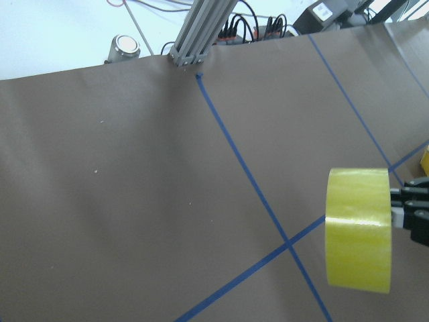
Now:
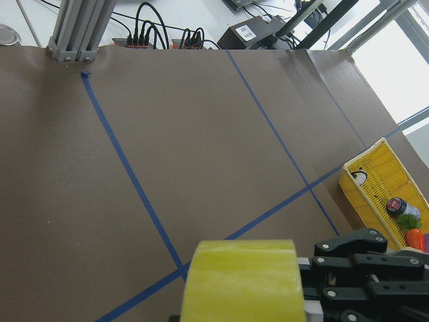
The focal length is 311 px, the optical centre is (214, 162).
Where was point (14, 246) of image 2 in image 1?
[170, 222]
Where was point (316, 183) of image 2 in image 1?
[398, 164]
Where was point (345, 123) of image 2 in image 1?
[425, 99]
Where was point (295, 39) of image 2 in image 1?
[370, 11]
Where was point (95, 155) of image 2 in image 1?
[214, 147]
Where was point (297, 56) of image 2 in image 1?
[375, 32]
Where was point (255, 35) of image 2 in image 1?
[331, 13]
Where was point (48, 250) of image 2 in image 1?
[193, 225]
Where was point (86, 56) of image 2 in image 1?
[198, 59]
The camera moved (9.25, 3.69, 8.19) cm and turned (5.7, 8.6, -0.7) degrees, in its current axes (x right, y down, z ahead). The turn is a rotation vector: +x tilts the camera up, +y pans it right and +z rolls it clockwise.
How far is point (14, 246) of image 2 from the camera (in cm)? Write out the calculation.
In image 1: (170, 222)
Lens distortion: small
With the camera's turn undone = (170, 222) rotated by (-5.7, -8.6, 0.7) degrees = (118, 257)
Parallax in x = 118 - 14 = 104 px
Pixels from centre = 118 - 214 = -96 px
Depth = (focal length * move right - pixels from centre * move ahead) / parallax = (311 * 9.25 - (-96) * 8.19) / 104 = (2876.75 - (-786.24)) / 104 = 3662.99 / 104 = 35.2 cm
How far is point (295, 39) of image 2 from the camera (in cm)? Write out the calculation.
In image 1: (370, 11)
Lens distortion: small
With the camera's turn undone = (370, 11) rotated by (-5.7, -8.6, 0.7) degrees = (312, 57)
Parallax in y = 57 - 39 = 18 px
Pixels from centre = 57 - 162 = -105 px
Depth = (focal length * move down - pixels from centre * move ahead) / parallax = (311 * 3.69 - (-105) * 8.19) / 18 = (1147.59 - (-859.95)) / 18 = 2007.54 / 18 = 111.5 cm
